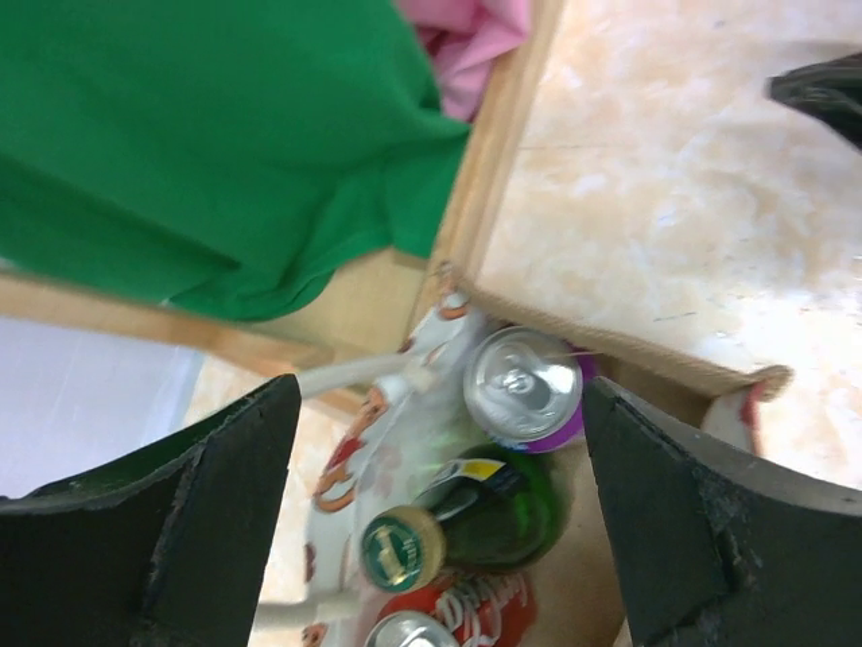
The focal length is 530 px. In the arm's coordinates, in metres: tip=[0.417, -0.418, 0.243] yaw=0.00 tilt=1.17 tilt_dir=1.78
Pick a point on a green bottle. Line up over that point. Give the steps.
Green bottle: at (472, 530)
Spot straight below the gripper: (545, 417)
Error right in the image ≈ -0.031 m
Error up in the image ≈ -0.048 m
Image right, in the arm's axes = (cos(yaw), sin(yaw)) = (cos(0.00), sin(0.00)) = (1.000, 0.000)
Image up, in the arm's axes = (-sin(yaw), cos(yaw)) = (0.000, 1.000)
Move = error right × image right + error up × image up = -0.031 × (1.000, 0.000) + (-0.048) × (0.000, 1.000) = (-0.031, -0.048) m
Target = tip + move = (0.417, -0.418) + (-0.031, -0.048) = (0.386, -0.466) m
Length of the move = √((-0.031)² + (-0.048)²) = 0.057 m
Already lined up (within 0.02 m)? 0.057 ≥ 0.02, so no
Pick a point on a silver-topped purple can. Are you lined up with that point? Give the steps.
Silver-topped purple can: at (524, 388)
Spot straight below the gripper: (545, 417)
Error right in the image ≈ -0.008 m
Error up in the image ≈ 0.013 m
Image right, in the arm's axes = (cos(yaw), sin(yaw)) = (cos(0.00), sin(0.00)) = (1.000, 0.000)
Image up, in the arm's axes = (-sin(yaw), cos(yaw)) = (0.000, 1.000)
Move = error right × image right + error up × image up = -0.008 × (1.000, 0.000) + 0.013 × (0.000, 1.000) = (-0.008, 0.013) m
Target = tip + move = (0.417, -0.418) + (-0.008, 0.013) = (0.409, -0.405) m
Length of the move = √((-0.008)² + 0.013²) = 0.015 m
Lined up (within 0.02 m)? 0.015 < 0.02, so yes
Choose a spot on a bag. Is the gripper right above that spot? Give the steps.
Bag: at (384, 425)
Spot straight below the gripper: (545, 417)
Error right in the image ≈ -0.070 m
Error up in the image ≈ -0.002 m
Image right, in the arm's axes = (cos(yaw), sin(yaw)) = (cos(0.00), sin(0.00)) = (1.000, 0.000)
Image up, in the arm's axes = (-sin(yaw), cos(yaw)) = (0.000, 1.000)
Move = error right × image right + error up × image up = -0.070 × (1.000, 0.000) + (-0.002) × (0.000, 1.000) = (-0.070, -0.002) m
Target = tip + move = (0.417, -0.418) + (-0.070, -0.002) = (0.347, -0.420) m
Length of the move = √((-0.070)² + (-0.002)²) = 0.070 m
Lined up (within 0.02 m)? 0.070 ≥ 0.02, so no
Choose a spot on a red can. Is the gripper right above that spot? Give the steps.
Red can: at (451, 613)
Spot straight below the gripper: (545, 417)
Error right in the image ≈ -0.051 m
Error up in the image ≈ -0.089 m
Image right, in the arm's axes = (cos(yaw), sin(yaw)) = (cos(0.00), sin(0.00)) = (1.000, 0.000)
Image up, in the arm's axes = (-sin(yaw), cos(yaw)) = (0.000, 1.000)
Move = error right × image right + error up × image up = -0.051 × (1.000, 0.000) + (-0.089) × (0.000, 1.000) = (-0.051, -0.089) m
Target = tip + move = (0.417, -0.418) + (-0.051, -0.089) = (0.366, -0.507) m
Length of the move = √((-0.051)² + (-0.089)²) = 0.103 m
Lined up (within 0.02 m)? 0.103 ≥ 0.02, so no
